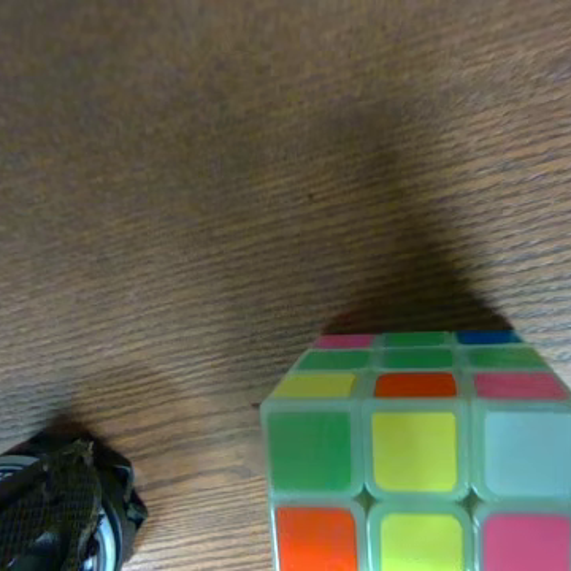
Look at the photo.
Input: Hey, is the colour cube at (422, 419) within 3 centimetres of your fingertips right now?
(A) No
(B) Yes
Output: B
